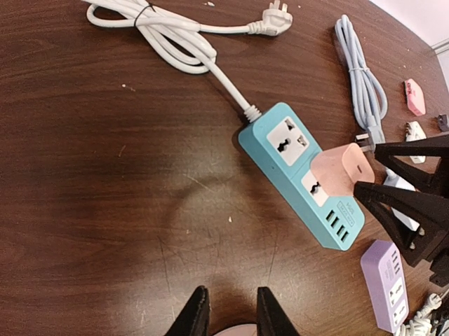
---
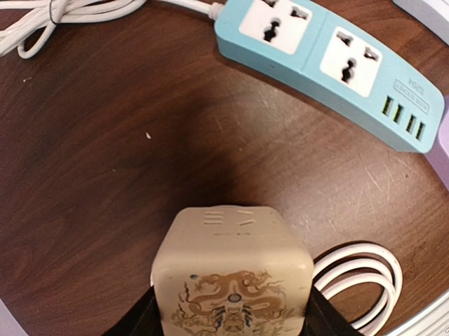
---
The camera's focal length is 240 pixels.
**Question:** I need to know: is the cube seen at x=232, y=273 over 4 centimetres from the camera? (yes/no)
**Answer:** Yes.

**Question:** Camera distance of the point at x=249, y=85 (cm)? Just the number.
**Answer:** 14.8

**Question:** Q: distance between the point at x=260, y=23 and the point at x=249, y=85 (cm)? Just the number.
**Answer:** 4.4

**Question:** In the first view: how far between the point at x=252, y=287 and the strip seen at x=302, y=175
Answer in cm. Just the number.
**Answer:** 11.5

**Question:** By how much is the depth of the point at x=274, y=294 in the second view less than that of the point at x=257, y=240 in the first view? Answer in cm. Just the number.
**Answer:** 14.0

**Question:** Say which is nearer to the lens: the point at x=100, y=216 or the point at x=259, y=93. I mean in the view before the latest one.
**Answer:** point at x=100, y=216

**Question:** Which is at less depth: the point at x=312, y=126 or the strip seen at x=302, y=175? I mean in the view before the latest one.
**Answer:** strip seen at x=302, y=175

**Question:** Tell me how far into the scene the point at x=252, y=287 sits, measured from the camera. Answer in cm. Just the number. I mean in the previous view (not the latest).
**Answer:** 20.7

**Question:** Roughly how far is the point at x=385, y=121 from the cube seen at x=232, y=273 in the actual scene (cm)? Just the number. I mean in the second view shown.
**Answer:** 12.1

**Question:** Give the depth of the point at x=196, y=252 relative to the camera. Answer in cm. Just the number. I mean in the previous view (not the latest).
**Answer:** 19.4

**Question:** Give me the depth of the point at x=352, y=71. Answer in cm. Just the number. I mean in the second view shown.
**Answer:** 11.5

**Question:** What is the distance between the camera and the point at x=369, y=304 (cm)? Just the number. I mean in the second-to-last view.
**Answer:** 26.5

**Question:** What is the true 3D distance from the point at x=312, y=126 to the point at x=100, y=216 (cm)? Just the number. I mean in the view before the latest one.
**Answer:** 22.9

